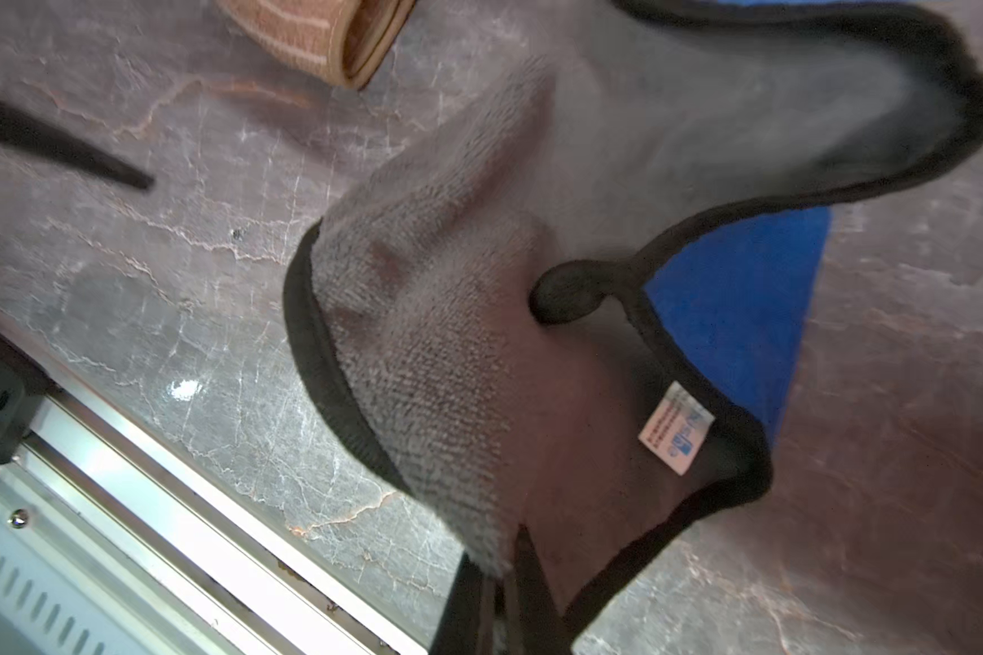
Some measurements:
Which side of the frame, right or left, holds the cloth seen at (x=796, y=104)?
right
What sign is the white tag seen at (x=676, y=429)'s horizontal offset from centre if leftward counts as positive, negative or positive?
negative
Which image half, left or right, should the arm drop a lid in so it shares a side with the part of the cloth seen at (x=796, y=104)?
right
